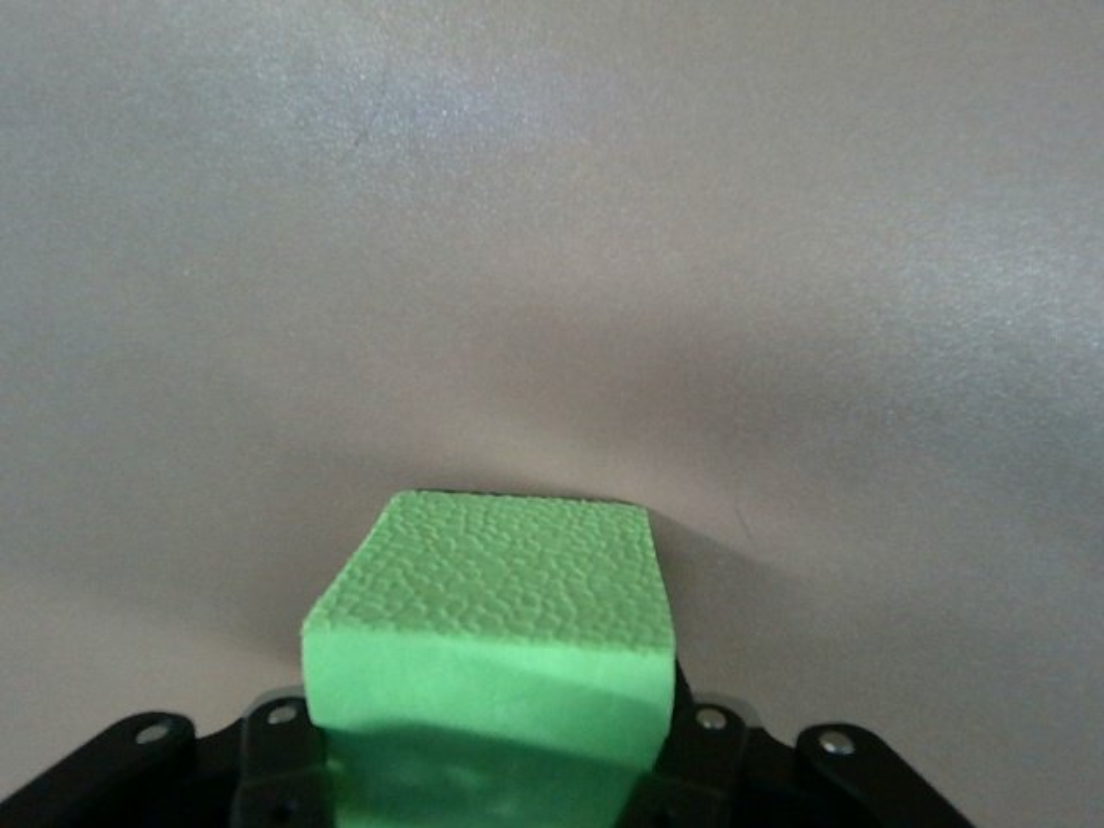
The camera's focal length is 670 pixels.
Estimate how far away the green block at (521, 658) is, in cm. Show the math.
Physical size: about 5.7 cm
Endpoints: (304, 658), (673, 658)
Size in the image = 673 - 304 = 369 px
Depth = focal length * physical size / size in the image = 670 * 5.7 / 369 = 10.3 cm
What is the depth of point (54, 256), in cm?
15.7
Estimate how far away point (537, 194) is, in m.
0.141
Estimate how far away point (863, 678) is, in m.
0.162
